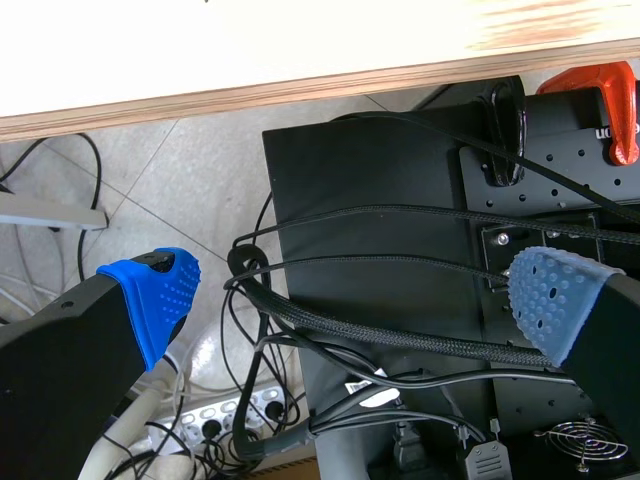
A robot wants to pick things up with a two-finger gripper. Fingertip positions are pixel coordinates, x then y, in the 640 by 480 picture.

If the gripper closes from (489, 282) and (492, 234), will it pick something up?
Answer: No

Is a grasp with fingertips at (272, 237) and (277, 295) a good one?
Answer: No

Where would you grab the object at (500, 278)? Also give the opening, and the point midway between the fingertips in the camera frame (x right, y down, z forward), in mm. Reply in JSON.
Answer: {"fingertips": [[373, 271], [374, 239]], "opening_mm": 26, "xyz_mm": [42, 6, 321]}

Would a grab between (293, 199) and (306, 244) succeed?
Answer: Yes

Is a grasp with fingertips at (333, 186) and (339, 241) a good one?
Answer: Yes

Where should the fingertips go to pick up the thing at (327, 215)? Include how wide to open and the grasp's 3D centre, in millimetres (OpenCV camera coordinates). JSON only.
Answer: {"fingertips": [[315, 193], [329, 238]], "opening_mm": 38, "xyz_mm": [0, -26, 321]}

